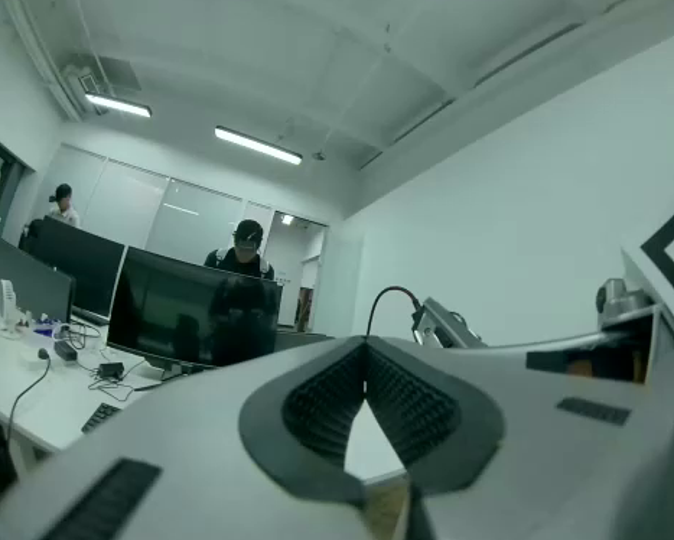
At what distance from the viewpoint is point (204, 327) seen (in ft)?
2.443

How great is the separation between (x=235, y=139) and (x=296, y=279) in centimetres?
229.5

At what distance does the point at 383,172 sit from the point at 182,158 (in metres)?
3.111

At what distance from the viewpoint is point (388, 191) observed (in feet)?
9.368

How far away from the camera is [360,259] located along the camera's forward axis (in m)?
2.838

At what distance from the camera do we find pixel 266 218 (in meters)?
3.225

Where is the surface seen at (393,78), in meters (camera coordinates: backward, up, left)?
(-1.846, 2.180, -0.600)

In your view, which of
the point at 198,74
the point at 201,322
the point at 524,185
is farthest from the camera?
the point at 198,74

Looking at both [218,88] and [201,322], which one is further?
[218,88]

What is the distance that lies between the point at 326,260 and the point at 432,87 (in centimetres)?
290.1

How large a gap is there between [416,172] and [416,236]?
1.008 m

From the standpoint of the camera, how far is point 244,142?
2353 mm

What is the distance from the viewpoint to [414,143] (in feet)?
8.058

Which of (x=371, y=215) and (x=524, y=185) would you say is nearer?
(x=524, y=185)

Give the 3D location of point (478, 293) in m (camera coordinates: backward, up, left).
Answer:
(-1.288, -0.189, -0.934)

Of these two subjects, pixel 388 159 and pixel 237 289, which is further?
pixel 388 159

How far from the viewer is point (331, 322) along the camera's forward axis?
3.308 m

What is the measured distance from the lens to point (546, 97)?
88.8cm

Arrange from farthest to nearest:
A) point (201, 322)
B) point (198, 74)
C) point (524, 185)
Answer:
point (198, 74) → point (524, 185) → point (201, 322)

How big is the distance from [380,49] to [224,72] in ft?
6.628

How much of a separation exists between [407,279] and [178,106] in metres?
4.261

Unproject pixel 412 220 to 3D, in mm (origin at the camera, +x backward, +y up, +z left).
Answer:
(-2001, 478, -733)

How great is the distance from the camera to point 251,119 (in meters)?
2.905
